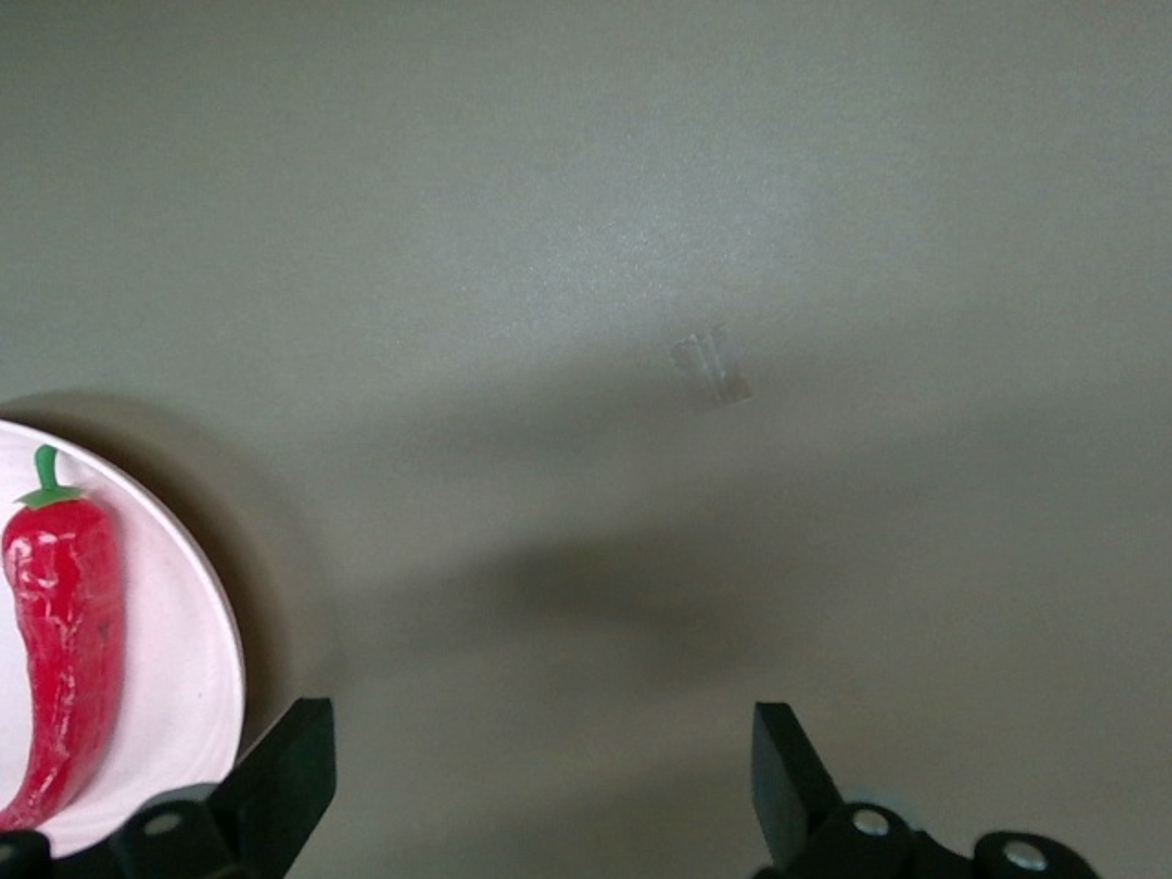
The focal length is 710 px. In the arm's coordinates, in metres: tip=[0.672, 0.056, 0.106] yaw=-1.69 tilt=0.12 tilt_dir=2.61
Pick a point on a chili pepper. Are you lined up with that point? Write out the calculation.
Chili pepper: pixel (59, 652)
Where the gripper would land: (579, 549)
Error right in the picture ≈ -0.188 m
Error up in the picture ≈ -0.027 m
Picture right, in the arm's axes = (cos(yaw), sin(yaw)) = (cos(-1.69), sin(-1.69)) = (-0.119, -0.993)
Picture up, in the arm's axes = (-sin(yaw), cos(yaw)) = (0.993, -0.119)
Move = error right × picture right + error up × picture up = -0.188 × (-0.119, -0.993) + (-0.027) × (0.993, -0.119) = (-0.004, 0.190) m
New position = tip + move = (0.672, 0.056) + (-0.004, 0.190) = (0.668, 0.246) m
Length of the move = √((-0.004)² + 0.190²) = 0.190 m
Lined up (within 0.02 m)? 0.190 ≥ 0.02, so no
